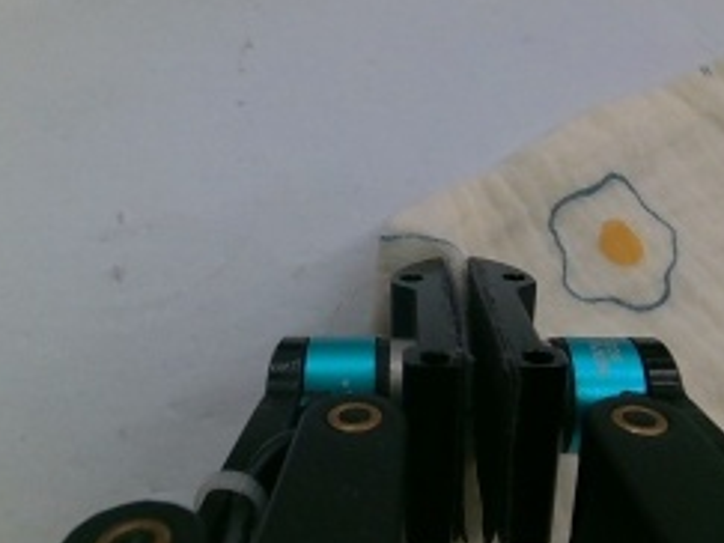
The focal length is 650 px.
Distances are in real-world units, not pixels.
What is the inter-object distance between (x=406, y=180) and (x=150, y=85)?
0.06m

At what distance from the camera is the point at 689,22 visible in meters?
0.17

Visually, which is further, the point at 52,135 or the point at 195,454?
the point at 52,135

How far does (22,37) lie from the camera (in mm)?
150

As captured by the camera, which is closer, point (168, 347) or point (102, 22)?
point (168, 347)

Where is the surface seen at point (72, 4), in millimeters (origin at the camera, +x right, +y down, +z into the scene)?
(-68, -63, 156)

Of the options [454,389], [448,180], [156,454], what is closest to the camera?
[454,389]

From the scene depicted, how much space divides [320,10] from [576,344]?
0.11 meters

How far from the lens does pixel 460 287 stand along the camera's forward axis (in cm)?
10.5

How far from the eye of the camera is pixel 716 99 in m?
0.15

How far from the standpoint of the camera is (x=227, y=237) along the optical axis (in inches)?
4.98

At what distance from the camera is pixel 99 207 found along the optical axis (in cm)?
12.9

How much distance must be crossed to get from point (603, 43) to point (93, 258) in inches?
5.05

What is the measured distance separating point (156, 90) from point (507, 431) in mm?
109

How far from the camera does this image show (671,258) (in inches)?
5.09

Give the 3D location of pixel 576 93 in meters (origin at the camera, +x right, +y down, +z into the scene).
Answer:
(0.051, -0.042, 0.151)

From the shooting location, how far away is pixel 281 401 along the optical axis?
0.266 ft

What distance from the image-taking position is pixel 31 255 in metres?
0.12

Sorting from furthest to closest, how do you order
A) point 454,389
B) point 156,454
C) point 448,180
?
point 448,180
point 156,454
point 454,389

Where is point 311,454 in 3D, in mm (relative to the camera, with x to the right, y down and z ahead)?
(-5, 18, 64)

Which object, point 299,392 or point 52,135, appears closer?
point 299,392

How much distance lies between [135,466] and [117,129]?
0.07 m
